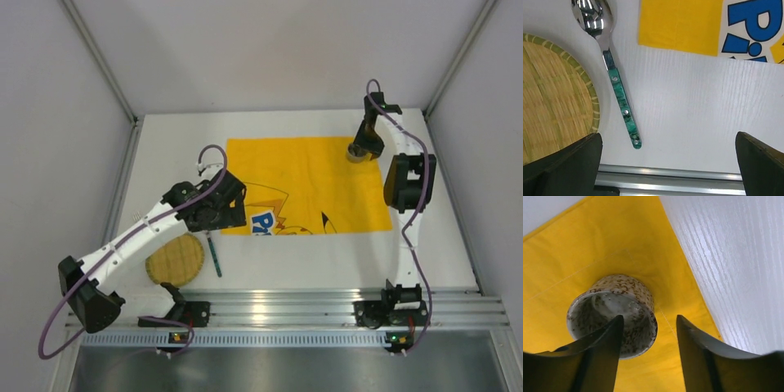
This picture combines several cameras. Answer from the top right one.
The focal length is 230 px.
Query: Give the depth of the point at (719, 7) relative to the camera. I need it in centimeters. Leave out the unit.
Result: 27.0
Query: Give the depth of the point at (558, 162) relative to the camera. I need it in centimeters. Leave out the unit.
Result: 9.7
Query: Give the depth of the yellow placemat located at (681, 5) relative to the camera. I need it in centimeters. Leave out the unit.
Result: 27.1
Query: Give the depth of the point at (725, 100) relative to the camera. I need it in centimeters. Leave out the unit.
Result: 30.6
